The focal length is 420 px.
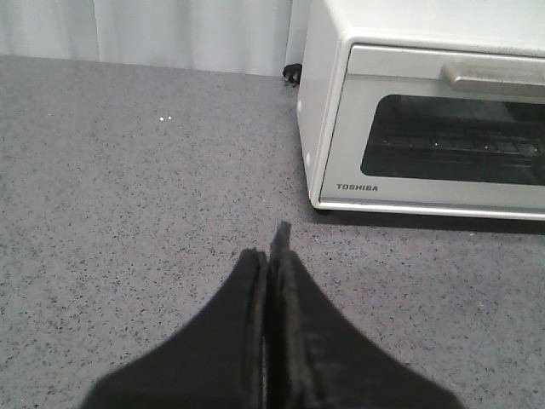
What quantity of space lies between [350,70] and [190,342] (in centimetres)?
29.3

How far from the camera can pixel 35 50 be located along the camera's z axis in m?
0.70

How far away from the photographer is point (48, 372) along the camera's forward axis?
298 mm

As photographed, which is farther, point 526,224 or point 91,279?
point 526,224

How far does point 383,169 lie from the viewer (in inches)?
15.61

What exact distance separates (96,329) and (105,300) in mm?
27

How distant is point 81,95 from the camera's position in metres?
0.62

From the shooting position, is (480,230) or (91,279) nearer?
(91,279)

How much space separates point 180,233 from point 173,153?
5.56 inches

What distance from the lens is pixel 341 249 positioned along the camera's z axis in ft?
1.36

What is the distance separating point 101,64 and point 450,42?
1.916 feet

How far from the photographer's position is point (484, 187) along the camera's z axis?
410 millimetres

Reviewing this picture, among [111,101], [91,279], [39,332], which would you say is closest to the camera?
[39,332]

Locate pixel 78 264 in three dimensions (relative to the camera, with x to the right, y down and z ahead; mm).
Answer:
(-173, 70, 374)

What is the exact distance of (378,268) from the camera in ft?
1.31

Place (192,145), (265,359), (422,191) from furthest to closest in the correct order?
(192,145) → (422,191) → (265,359)

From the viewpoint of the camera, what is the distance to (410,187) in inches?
16.16

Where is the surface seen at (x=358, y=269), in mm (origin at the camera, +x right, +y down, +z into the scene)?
(81, 80, 397)

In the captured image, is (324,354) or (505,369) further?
(505,369)

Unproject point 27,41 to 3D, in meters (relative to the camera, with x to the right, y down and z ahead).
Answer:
(-0.400, -0.235, 0.686)

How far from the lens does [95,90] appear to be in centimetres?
63.3

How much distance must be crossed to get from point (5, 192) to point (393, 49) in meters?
0.41

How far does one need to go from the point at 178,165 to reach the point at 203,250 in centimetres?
14.3
